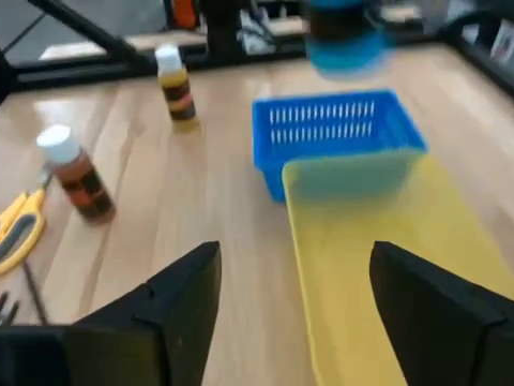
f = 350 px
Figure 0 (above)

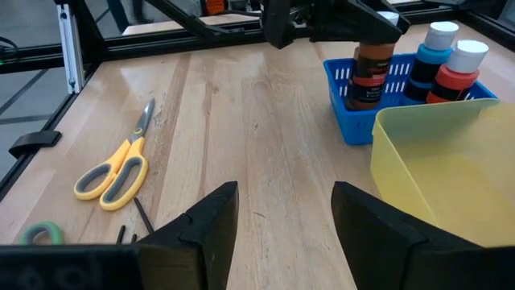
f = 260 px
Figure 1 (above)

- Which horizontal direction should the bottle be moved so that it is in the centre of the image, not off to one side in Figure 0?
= right
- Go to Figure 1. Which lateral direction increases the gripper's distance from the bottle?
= left
